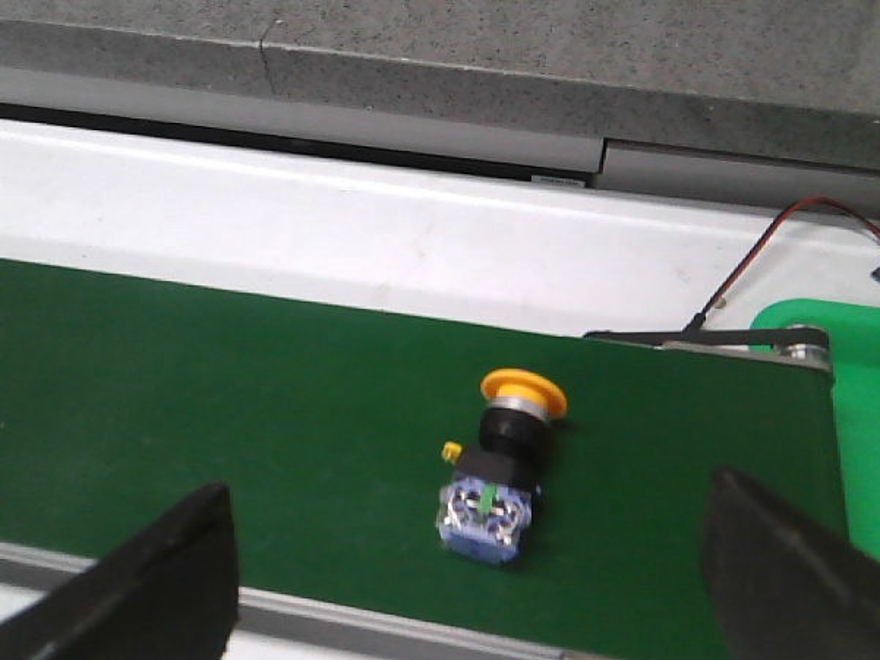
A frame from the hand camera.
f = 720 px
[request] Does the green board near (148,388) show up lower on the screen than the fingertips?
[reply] no
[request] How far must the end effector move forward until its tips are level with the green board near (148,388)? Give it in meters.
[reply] 0.211 m
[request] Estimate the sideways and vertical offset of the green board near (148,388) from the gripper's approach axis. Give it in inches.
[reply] left 6.0 in, down 2.9 in
